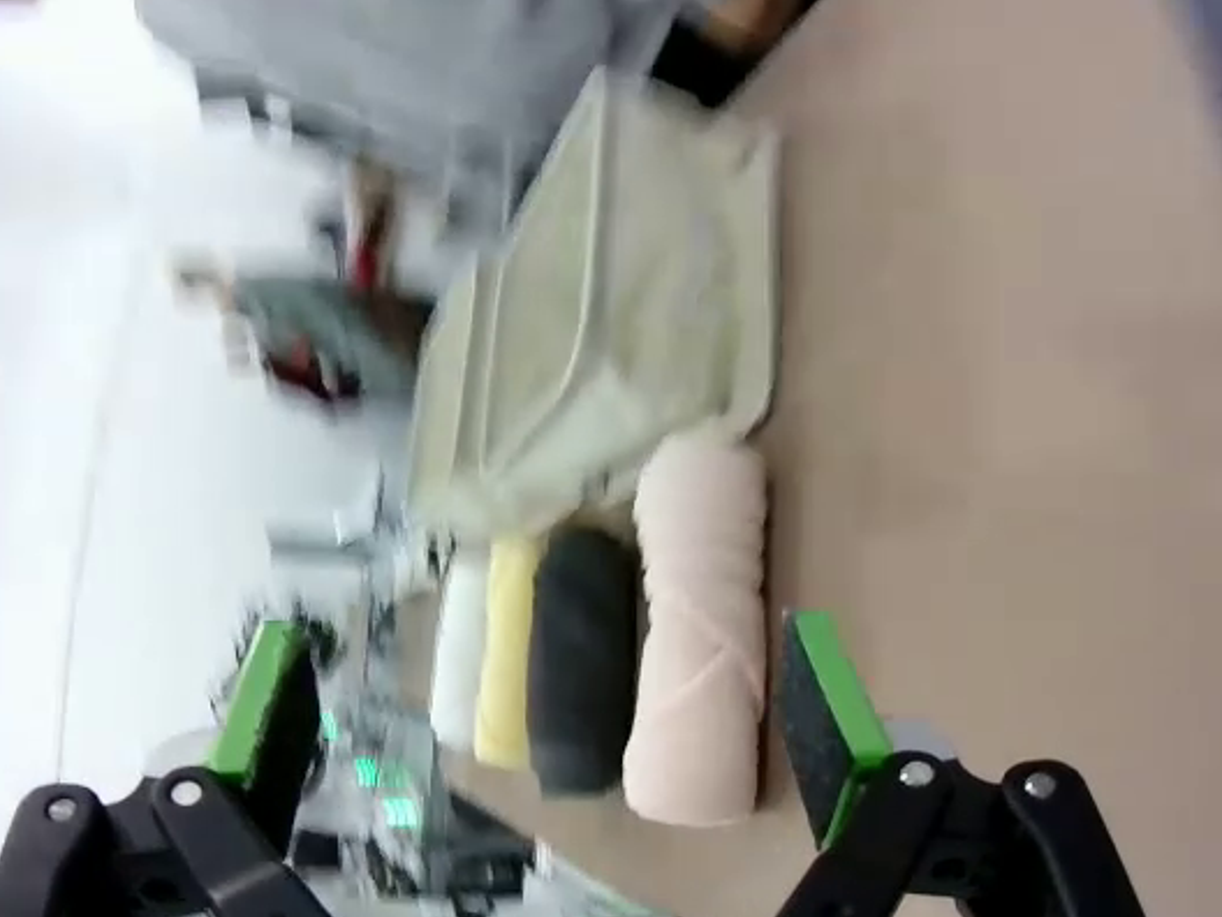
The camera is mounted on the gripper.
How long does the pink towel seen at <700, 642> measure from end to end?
Approx. 0.217 m.
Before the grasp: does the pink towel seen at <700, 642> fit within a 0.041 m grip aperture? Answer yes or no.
No.
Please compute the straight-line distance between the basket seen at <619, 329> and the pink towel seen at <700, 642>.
Approx. 0.182 m.
